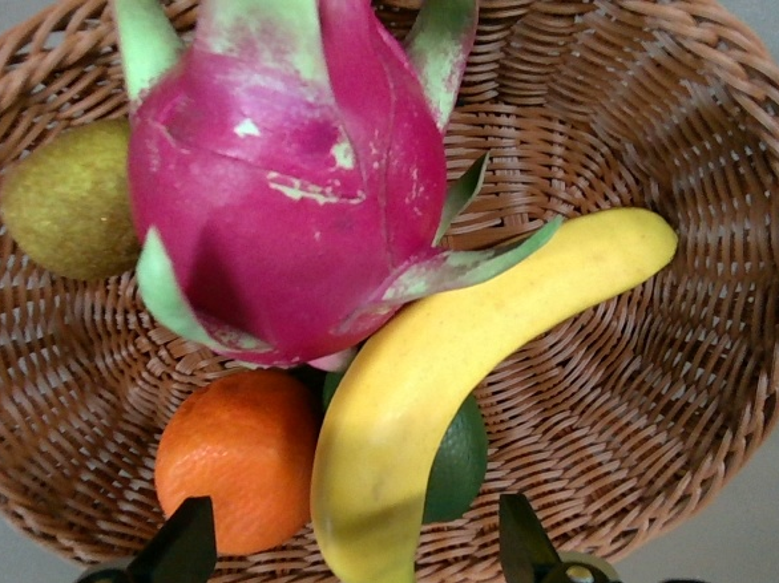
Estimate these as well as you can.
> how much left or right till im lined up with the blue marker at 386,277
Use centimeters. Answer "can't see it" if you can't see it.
can't see it
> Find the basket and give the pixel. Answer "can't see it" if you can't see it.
681,400
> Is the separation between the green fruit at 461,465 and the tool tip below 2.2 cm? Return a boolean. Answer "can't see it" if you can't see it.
False
